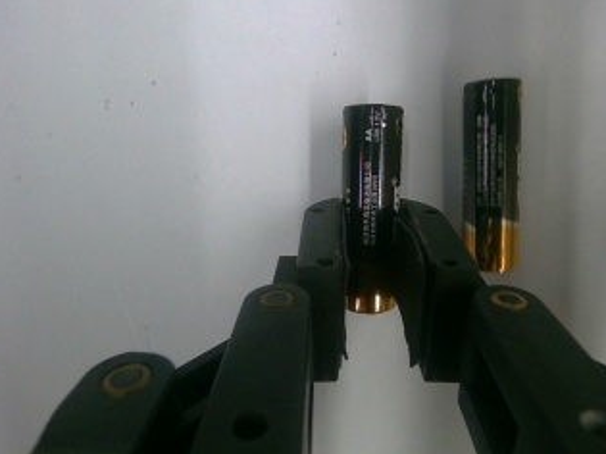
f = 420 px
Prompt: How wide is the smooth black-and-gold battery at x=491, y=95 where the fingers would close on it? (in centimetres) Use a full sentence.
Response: The smooth black-and-gold battery at x=491, y=95 is approximately 1.3 centimetres in width.

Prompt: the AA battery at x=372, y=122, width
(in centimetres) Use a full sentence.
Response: Edge to edge, the AA battery at x=372, y=122 spans 1.1 centimetres.

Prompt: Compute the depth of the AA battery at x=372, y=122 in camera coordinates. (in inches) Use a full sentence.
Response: Measured from the camera, the AA battery at x=372, y=122 is 3.4 inches away.

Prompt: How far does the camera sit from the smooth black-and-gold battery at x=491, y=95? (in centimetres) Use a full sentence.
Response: The smooth black-and-gold battery at x=491, y=95 appears at a camera distance of 10.1 centimetres.

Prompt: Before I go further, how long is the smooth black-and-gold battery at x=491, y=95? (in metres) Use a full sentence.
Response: Along its longest axis, the smooth black-and-gold battery at x=491, y=95 measures 0.047 metres.

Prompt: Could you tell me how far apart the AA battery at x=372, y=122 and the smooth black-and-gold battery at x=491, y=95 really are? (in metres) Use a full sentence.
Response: A straight line from the AA battery at x=372, y=122 to the smooth black-and-gold battery at x=491, y=95 would be 0.036 metres long.

